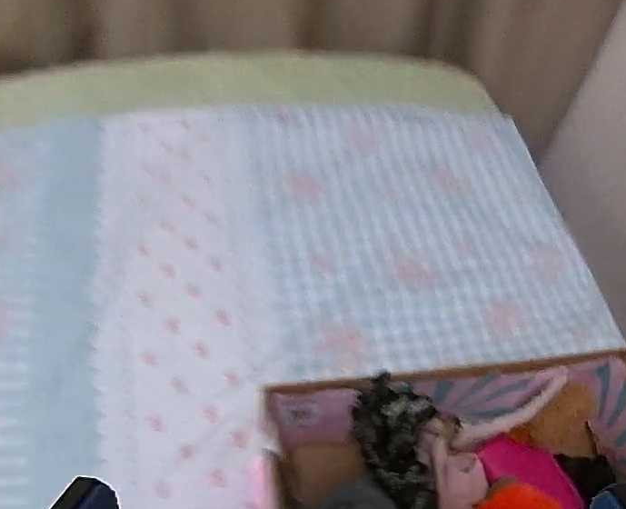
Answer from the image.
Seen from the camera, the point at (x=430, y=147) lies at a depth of 27.4 inches.
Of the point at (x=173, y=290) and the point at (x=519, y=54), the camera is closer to the point at (x=173, y=290).
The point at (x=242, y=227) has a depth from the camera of 22.7 inches.
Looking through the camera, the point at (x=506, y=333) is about 21.2 inches away.
